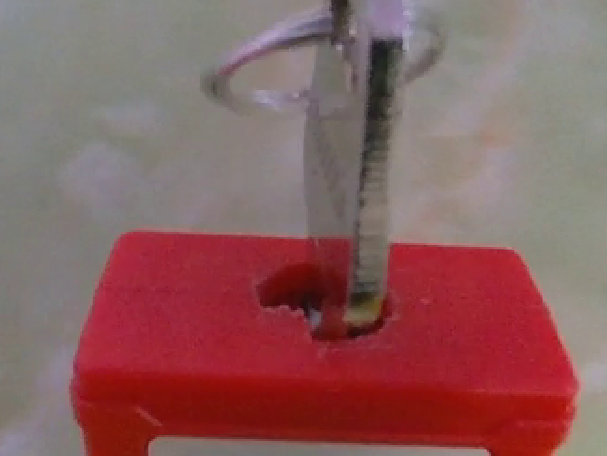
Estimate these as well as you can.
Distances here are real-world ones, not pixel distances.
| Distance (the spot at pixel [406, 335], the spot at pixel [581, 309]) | 76 mm. |
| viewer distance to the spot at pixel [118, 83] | 145 mm. |
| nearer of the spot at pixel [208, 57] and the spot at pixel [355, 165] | The spot at pixel [355, 165]. |
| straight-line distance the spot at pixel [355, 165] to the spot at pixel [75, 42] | 111 mm. |
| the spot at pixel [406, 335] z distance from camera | 58 mm. |
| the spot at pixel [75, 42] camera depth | 148 mm. |
